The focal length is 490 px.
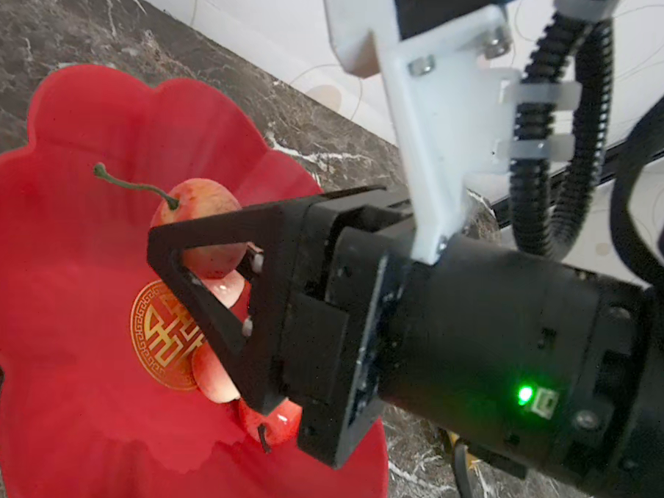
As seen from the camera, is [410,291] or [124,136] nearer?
[410,291]

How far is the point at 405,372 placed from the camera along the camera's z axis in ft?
0.504

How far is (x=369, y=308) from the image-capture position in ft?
0.432

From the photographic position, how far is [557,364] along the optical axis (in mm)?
143

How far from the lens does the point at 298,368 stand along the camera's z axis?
0.463ft

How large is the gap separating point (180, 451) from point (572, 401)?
17.5 cm

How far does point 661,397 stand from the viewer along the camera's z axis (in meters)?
0.136

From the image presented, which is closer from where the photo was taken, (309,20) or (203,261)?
(203,261)

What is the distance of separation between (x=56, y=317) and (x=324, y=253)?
0.139 metres

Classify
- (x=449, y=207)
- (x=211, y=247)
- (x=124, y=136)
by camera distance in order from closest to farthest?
(x=449, y=207) < (x=211, y=247) < (x=124, y=136)

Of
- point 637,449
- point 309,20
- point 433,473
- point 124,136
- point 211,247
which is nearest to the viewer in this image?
point 637,449

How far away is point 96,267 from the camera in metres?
0.235

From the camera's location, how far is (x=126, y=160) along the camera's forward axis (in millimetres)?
251

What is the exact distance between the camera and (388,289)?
0.461ft

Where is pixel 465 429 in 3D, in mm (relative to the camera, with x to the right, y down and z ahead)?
(36, 48, 153)

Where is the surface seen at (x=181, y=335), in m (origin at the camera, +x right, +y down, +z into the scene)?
(-0.085, 0.045, 0.264)

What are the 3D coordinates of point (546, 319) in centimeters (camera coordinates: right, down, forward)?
(5.4, 1.8, 14.7)

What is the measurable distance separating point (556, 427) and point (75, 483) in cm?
15.7

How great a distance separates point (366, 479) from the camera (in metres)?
0.275

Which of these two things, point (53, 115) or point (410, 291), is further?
point (53, 115)

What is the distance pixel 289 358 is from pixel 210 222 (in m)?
0.058

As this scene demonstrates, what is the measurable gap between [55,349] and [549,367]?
0.184 meters

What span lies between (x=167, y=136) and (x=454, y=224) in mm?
178
